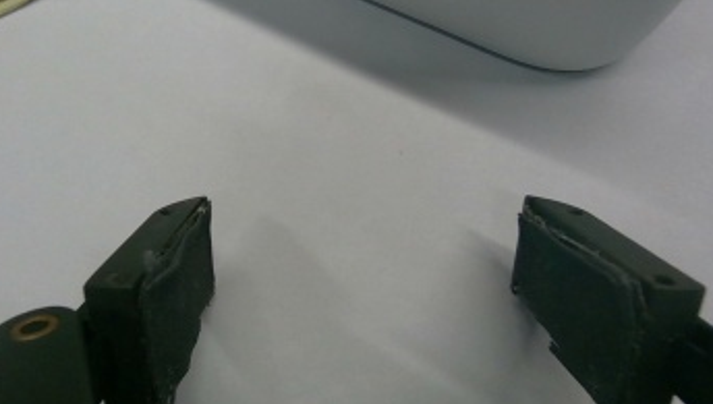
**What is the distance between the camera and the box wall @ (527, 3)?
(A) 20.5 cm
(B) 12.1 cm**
(B) 12.1 cm

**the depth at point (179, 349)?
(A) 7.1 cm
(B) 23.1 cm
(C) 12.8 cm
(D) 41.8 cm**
(A) 7.1 cm

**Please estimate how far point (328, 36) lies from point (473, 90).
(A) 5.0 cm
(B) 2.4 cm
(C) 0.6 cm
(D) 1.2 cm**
(A) 5.0 cm

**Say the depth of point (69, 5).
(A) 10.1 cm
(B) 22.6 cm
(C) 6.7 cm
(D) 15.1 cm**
(D) 15.1 cm

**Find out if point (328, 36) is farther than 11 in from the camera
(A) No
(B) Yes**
(A) No

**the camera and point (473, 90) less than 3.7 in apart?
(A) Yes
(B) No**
(B) No

